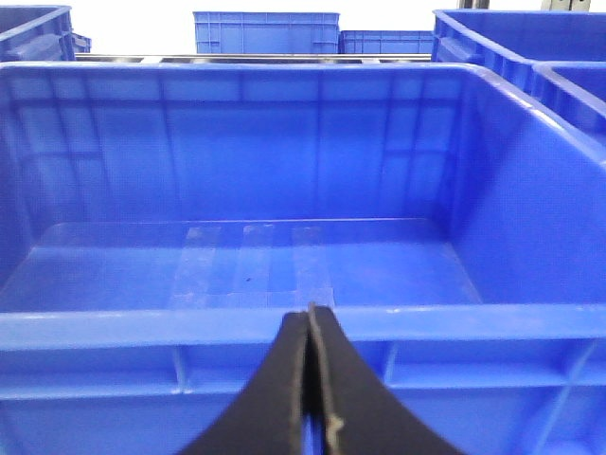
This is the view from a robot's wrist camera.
foreground pick, the surface at (194, 211) vs the surface at (109, 426) - The surface at (109, 426)
the surface at (239, 362) camera range - 168 millimeters
measured depth of the surface at (524, 441) - 206 millimeters
measured depth of the surface at (379, 237) - 445 millimeters
additional distance the surface at (38, 196) beyond the surface at (589, 374) - 249 millimeters
